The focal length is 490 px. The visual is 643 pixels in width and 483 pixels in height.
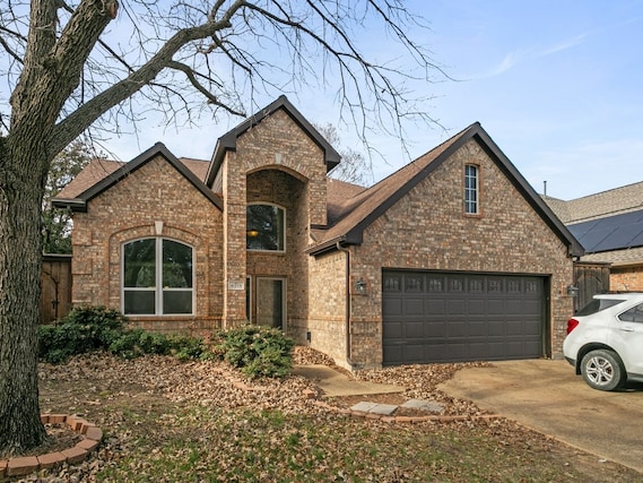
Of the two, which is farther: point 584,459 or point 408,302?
point 408,302

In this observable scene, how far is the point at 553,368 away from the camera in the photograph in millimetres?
11075

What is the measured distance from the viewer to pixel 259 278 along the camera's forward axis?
14969 mm

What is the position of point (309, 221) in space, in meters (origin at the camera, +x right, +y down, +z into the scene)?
(-0.35, -0.57, 13.81)

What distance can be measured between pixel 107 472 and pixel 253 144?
10.2 meters

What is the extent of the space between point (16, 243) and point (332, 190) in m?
13.6

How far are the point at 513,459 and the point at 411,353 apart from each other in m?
5.97

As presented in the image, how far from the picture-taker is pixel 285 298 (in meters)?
15.0

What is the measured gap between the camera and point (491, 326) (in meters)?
12.0

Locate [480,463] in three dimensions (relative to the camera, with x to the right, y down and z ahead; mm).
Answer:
(1650, 2294, 5057)

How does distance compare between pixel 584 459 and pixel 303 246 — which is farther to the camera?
pixel 303 246

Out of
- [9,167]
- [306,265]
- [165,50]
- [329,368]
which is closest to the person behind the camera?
[9,167]

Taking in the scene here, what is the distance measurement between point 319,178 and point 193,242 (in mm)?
3913

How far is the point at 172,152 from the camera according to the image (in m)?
13.2

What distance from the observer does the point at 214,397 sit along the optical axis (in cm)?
761

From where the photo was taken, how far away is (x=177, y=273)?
13.2 m

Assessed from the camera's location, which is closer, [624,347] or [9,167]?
[9,167]

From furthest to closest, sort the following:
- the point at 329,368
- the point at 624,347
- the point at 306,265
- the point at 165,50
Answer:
1. the point at 306,265
2. the point at 329,368
3. the point at 624,347
4. the point at 165,50

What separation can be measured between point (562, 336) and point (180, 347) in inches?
372

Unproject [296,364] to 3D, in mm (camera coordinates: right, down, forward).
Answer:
(-563, 2791, 11099)

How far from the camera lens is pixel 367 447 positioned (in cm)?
532

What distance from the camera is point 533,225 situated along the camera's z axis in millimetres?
12651

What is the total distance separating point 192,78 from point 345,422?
545cm
